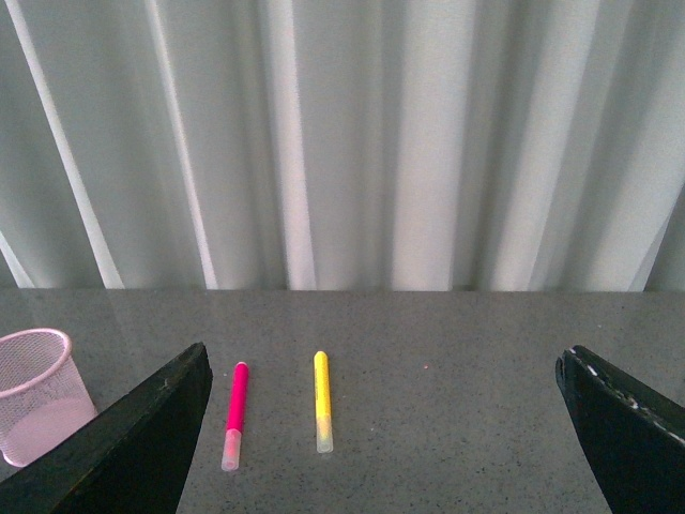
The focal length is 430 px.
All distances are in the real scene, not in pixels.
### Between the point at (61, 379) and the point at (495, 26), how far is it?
58.5 centimeters.

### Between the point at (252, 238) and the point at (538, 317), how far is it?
42.9 centimeters.

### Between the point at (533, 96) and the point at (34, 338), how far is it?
59.7 centimeters.

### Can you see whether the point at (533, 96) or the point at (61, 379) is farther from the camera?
The point at (533, 96).

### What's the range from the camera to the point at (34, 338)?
39.8 centimeters.

